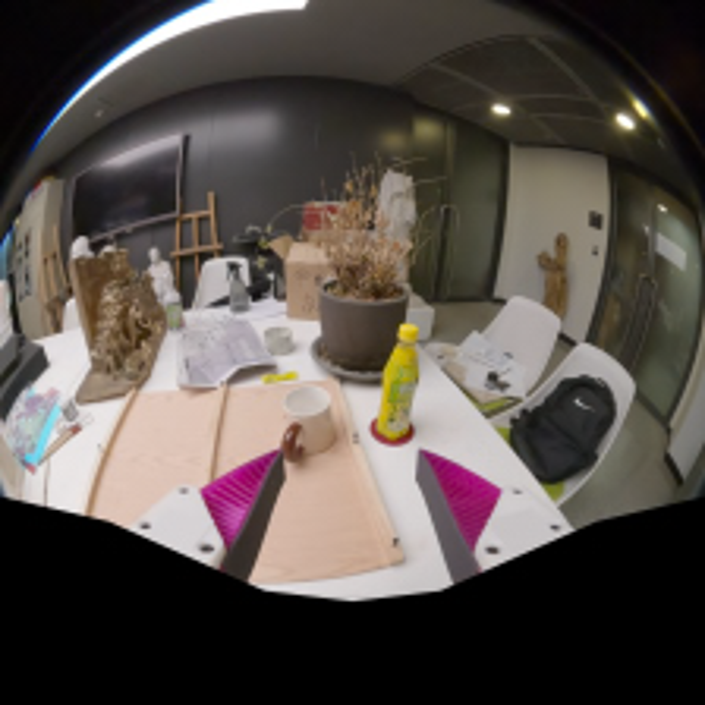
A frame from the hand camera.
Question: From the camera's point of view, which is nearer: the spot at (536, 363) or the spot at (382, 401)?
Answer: the spot at (382, 401)

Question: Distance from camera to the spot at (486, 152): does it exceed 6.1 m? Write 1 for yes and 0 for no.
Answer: 0

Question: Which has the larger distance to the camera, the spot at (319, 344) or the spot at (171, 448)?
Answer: the spot at (319, 344)

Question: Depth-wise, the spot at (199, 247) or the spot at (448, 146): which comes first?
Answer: the spot at (199, 247)

